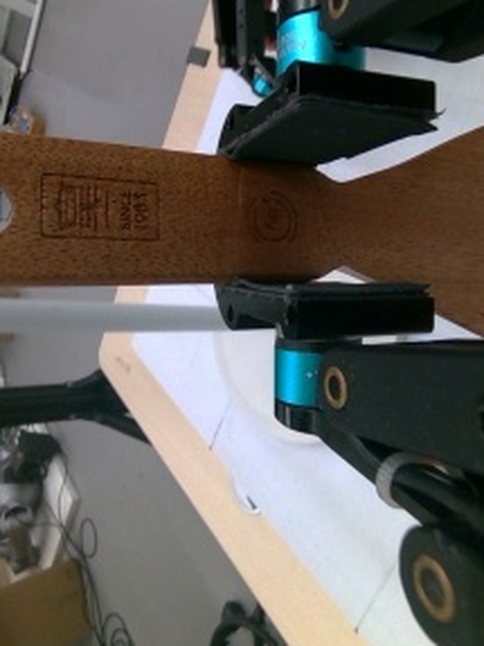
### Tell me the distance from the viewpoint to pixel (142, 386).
Approximately 25.3 inches

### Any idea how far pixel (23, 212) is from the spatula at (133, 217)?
Approximately 0.7 inches

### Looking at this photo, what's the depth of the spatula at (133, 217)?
Approximately 3.5 inches

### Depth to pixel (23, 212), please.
Approximately 3.2 inches

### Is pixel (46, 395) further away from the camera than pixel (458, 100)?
Yep

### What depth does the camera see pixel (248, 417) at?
Approximately 18.2 inches

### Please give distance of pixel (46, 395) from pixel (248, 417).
Approximately 41.5 inches

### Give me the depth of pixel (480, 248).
Approximately 4.1 inches

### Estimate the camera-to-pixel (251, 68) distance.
Approximately 13.4 inches

